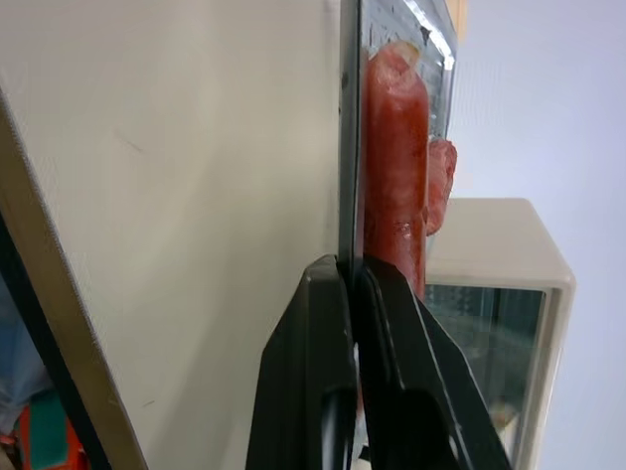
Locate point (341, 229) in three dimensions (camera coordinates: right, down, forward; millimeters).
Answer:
(6, -1, 86)

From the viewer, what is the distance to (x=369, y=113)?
0.310 ft

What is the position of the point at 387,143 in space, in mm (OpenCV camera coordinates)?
(18, -22, 96)

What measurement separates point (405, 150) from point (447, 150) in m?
0.08

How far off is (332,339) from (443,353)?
0.02 meters

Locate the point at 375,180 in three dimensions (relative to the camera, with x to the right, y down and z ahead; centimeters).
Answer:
(1.6, -1.4, 9.9)

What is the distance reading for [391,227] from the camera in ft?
0.34

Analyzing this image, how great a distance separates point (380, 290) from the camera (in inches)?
2.87

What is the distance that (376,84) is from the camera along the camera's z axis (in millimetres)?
92

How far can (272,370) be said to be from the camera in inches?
2.51

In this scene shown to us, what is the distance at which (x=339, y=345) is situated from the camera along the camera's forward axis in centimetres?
6.1

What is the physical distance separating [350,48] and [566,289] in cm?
31.5

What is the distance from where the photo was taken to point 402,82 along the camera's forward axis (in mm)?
95

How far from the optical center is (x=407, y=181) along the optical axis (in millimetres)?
101

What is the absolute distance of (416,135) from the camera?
9.9 centimetres

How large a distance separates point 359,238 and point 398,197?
0.02m
